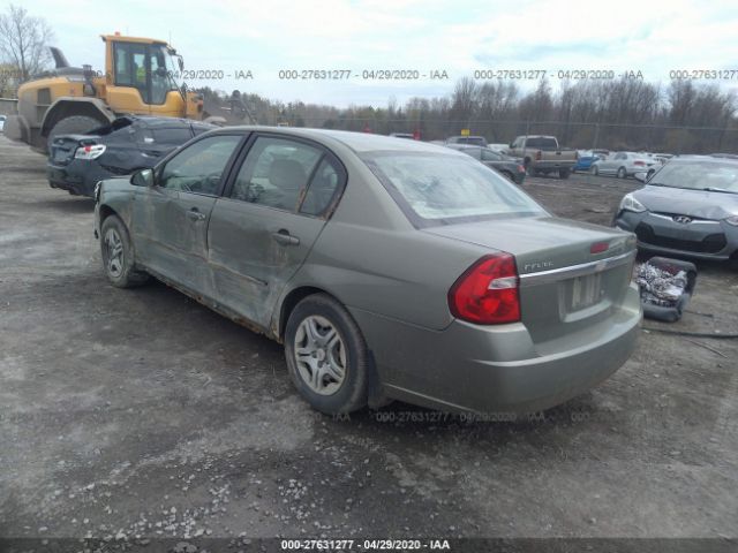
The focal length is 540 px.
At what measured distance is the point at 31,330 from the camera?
4129 mm

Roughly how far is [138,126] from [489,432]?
8.39 meters

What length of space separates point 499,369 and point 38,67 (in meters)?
70.3

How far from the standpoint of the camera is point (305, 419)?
3033mm

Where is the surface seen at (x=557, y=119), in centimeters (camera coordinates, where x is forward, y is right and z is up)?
(4853, 1693, 1414)

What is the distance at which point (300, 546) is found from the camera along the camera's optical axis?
215cm

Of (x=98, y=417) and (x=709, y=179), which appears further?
(x=709, y=179)

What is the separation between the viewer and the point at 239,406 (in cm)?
316

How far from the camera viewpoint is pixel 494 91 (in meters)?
46.6

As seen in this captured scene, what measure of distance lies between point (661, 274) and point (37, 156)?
21395 millimetres

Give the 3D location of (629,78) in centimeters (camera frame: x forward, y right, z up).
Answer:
(4603, 2215, 1685)

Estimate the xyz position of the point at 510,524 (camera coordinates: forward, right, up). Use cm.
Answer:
(232, 61, -107)

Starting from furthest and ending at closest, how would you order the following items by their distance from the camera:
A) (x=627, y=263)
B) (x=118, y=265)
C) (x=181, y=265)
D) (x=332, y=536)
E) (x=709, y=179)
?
(x=709, y=179)
(x=118, y=265)
(x=181, y=265)
(x=627, y=263)
(x=332, y=536)

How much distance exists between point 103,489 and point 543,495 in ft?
6.54

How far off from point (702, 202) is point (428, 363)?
6.18 metres

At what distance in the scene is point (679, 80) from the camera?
41.3m

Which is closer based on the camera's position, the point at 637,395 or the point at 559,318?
the point at 559,318

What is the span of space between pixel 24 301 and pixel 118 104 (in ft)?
32.6

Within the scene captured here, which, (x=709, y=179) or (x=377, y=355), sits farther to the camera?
(x=709, y=179)

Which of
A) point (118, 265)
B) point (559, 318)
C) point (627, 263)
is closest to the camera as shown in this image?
point (559, 318)

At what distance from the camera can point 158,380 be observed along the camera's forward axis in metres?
3.41

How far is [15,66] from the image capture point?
57.0m

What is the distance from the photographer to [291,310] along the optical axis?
3277mm
